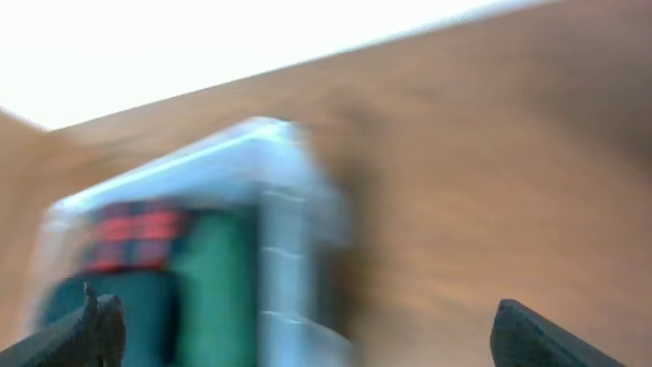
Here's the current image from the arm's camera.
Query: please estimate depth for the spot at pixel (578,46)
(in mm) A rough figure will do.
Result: 411 mm.
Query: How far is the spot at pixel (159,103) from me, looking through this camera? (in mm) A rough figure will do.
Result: 761 mm.
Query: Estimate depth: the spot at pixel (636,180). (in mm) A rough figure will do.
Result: 346 mm.
